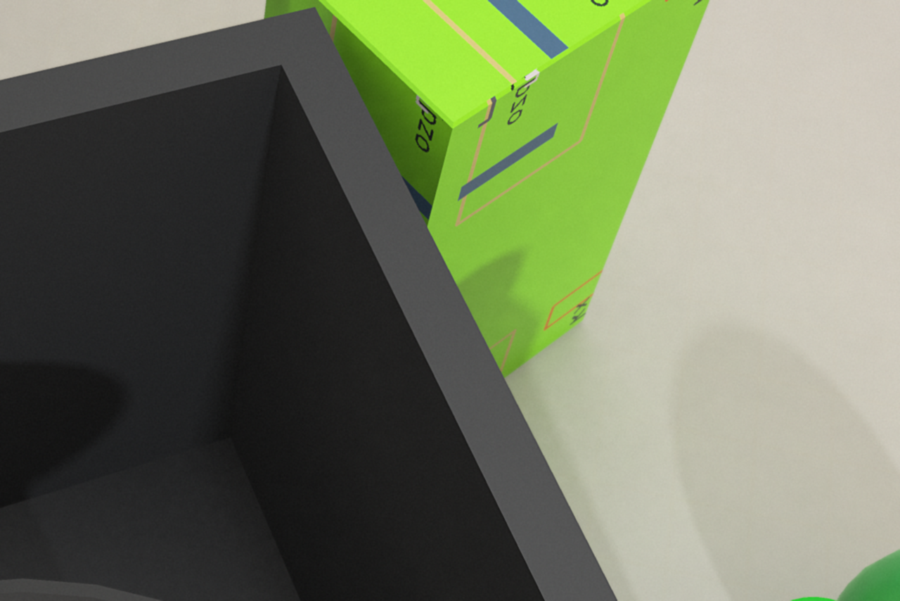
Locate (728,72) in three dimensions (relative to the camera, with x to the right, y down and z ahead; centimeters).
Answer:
(9.5, -7.8, 68.4)

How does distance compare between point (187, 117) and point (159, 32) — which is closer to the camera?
point (187, 117)

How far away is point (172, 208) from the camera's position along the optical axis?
0.465 metres

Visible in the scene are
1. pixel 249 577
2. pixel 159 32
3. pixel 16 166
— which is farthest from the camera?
pixel 159 32

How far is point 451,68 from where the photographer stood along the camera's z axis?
0.446 metres

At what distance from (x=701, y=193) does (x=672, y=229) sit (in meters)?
0.019

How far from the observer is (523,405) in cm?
59.9

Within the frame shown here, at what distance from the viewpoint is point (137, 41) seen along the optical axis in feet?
2.136

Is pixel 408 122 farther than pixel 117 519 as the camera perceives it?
No

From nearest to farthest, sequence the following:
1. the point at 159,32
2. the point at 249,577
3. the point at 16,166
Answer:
the point at 16,166
the point at 249,577
the point at 159,32

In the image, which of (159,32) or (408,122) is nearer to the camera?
(408,122)

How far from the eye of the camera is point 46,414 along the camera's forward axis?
519mm

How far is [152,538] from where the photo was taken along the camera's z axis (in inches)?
21.79

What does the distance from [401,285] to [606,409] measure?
0.204 metres

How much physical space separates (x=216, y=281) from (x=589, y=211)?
10.9 cm

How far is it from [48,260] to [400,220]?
0.092 m

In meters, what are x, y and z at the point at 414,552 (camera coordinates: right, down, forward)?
(-0.008, 0.056, 0.443)

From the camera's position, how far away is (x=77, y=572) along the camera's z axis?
544 millimetres

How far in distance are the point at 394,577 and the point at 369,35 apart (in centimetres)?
12.4

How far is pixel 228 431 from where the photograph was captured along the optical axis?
57.1 cm

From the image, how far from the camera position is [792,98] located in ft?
2.239

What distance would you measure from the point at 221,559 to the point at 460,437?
0.580ft

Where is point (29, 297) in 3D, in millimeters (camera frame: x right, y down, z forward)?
(-99, -1, 470)
